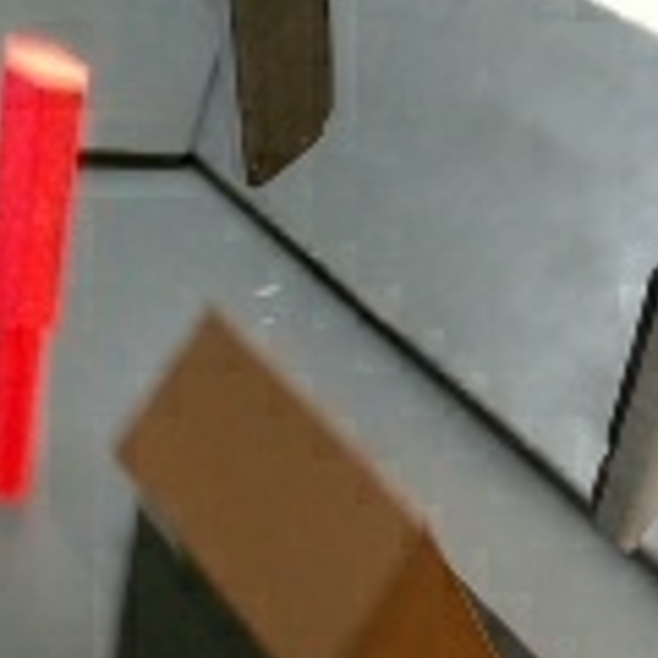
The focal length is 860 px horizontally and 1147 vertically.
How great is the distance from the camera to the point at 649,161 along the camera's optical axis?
441 millimetres

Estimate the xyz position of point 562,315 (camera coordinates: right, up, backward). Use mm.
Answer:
(115, 5, -420)

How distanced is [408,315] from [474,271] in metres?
0.038

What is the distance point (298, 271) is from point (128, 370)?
15.3 cm

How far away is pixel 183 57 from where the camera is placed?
548 mm

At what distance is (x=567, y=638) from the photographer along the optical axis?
304 millimetres

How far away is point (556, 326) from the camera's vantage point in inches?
16.46

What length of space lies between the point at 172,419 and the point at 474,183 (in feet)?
1.081

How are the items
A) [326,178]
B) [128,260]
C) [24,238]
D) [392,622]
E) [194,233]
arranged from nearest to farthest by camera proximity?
[392,622]
[24,238]
[128,260]
[194,233]
[326,178]

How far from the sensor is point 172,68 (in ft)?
1.770

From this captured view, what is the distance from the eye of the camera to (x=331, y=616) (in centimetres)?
14.0

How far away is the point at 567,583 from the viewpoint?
0.332 m

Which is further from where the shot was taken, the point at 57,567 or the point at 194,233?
the point at 194,233

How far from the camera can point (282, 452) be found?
0.512ft

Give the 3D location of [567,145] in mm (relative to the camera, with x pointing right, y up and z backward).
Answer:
(127, 73, -461)

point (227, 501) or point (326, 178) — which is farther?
point (326, 178)

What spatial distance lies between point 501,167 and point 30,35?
0.834ft

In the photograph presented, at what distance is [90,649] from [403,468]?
161 mm

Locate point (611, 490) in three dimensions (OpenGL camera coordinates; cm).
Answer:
(4.0, -1.7, -12.0)

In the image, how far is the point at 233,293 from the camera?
0.434m

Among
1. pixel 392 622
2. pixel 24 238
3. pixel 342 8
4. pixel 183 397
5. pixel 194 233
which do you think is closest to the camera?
pixel 392 622

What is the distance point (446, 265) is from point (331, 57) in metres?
0.295

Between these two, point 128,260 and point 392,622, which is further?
point 128,260
